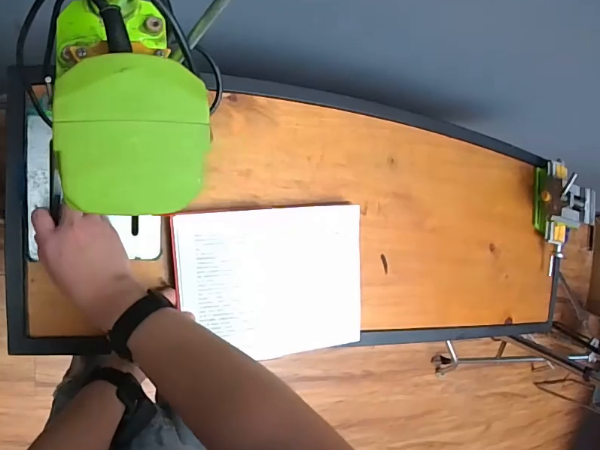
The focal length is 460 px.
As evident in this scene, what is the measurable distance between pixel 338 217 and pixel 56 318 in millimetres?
432

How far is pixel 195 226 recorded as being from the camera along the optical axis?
23.68 inches

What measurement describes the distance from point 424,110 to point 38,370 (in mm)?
1340

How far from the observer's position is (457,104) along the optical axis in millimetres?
850

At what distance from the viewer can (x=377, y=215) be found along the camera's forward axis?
0.774 meters

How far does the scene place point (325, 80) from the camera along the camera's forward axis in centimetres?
71.3

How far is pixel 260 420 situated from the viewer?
0.326 m

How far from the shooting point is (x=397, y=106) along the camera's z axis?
2.583 feet

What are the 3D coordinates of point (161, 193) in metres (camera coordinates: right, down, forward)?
(-0.063, -0.015, 0.208)

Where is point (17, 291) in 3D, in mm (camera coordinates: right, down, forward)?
(-361, 80, 512)

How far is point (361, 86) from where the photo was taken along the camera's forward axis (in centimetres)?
74.3

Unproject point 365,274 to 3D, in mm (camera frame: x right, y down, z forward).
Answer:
(111, 76, 766)

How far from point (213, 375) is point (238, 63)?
463 millimetres

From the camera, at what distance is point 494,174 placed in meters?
0.924

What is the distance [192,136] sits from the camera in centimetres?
21.1
